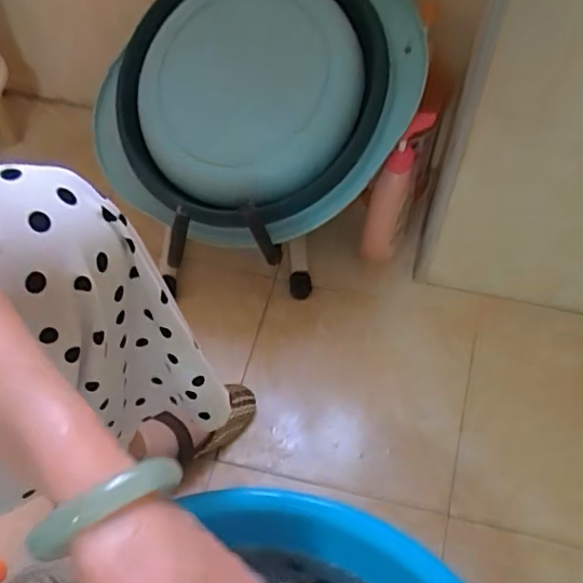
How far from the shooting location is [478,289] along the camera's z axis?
0.92 m

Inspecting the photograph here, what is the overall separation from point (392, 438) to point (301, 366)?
163 mm

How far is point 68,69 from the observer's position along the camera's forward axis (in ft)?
3.75

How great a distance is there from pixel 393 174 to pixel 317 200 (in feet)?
0.45

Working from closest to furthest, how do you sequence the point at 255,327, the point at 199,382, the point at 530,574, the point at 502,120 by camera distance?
the point at 199,382
the point at 530,574
the point at 502,120
the point at 255,327

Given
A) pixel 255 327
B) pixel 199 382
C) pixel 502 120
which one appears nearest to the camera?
pixel 199 382

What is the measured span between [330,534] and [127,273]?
1.042ft

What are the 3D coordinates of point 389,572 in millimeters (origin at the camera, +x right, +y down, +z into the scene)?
(93, 266, 545)

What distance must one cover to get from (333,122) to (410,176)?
154mm

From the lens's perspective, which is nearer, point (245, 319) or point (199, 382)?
point (199, 382)

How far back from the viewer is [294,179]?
75.6 centimetres

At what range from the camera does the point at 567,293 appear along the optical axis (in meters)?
0.87

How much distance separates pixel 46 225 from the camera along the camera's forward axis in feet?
1.14

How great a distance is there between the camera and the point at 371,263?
93.7 centimetres

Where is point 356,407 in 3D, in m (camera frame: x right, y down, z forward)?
(0.087, 0.157, 0.806)

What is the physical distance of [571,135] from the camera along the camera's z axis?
72.9cm

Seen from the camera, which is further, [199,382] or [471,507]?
[471,507]

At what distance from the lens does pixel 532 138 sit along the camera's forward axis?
760 mm

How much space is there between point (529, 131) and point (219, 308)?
45.6 cm

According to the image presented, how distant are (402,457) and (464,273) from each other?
0.963ft

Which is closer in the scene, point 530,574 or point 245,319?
point 530,574

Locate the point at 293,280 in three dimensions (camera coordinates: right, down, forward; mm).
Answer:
(2, -11, 914)

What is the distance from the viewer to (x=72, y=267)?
0.36 meters
